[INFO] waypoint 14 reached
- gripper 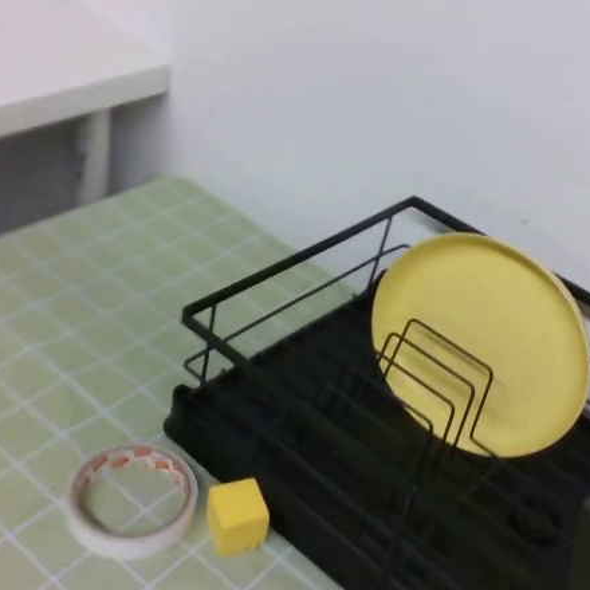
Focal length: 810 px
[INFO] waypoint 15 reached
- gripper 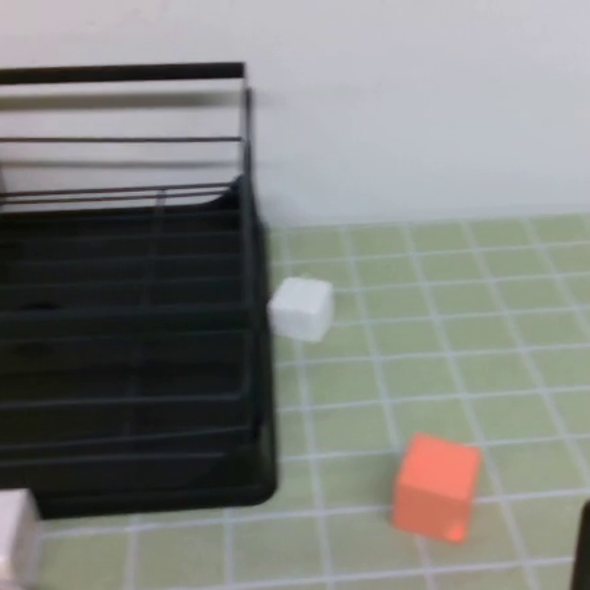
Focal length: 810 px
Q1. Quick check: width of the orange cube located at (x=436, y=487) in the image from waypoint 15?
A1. 1.5 inches

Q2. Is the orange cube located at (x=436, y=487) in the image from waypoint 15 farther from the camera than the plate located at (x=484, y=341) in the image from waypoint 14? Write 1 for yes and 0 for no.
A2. 0

